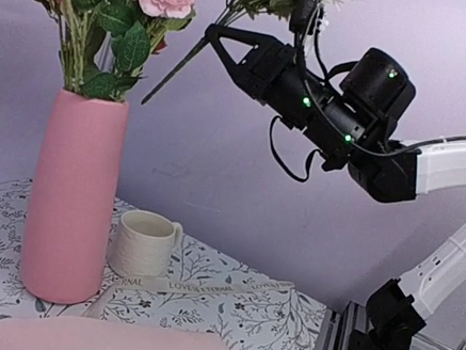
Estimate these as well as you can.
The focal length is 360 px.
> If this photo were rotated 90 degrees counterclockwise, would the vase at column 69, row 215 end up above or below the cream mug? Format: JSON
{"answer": "below"}
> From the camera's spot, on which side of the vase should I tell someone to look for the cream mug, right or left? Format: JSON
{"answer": "right"}
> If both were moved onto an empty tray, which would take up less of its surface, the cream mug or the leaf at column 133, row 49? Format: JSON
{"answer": "the leaf"}
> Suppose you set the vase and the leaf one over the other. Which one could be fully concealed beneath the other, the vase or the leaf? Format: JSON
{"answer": "the leaf"}
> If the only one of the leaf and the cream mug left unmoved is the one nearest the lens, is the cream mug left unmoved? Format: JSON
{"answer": "no"}
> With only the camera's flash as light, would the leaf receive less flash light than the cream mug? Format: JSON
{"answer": "no"}
